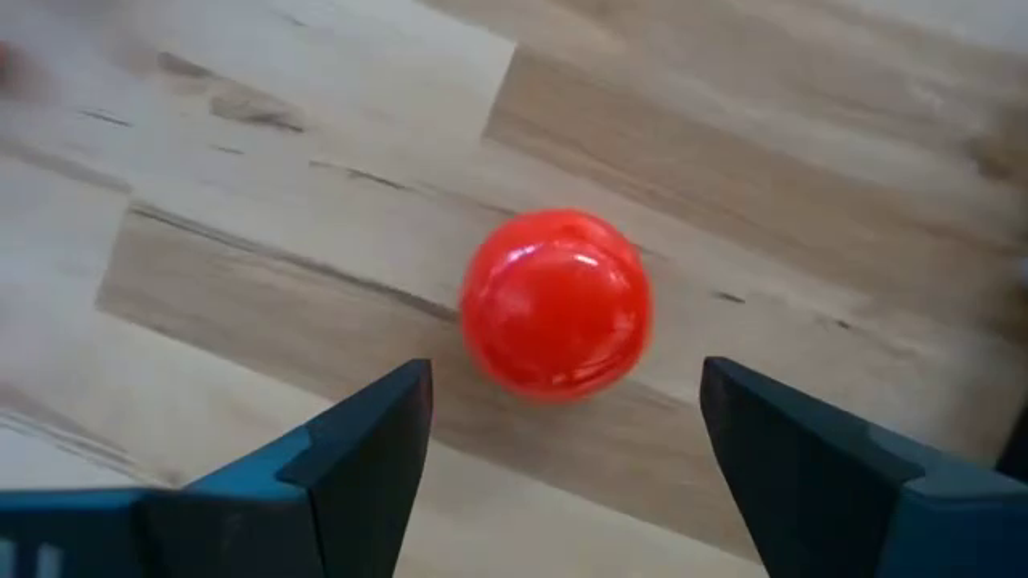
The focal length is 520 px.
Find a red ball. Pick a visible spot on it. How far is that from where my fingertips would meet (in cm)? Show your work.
Where the fingertips would meet: at (573, 380), depth ≈ 10.9 cm
Red ball: at (554, 296), depth ≈ 13.9 cm
Ahead = object depth - fingertip depth = 13.9 - 10.9 = 3.0 cm
Right of the fingertips ≈ -0.2 cm
Down from the fingertips ≈ -1.7 cm
Straight-line distance = √(ahead² + right² + down²) = √(3.0² + (-0.2)² + (-1.7)²) = 3.5 cm
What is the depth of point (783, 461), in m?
0.078
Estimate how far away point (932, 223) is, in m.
0.169
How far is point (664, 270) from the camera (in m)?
0.172
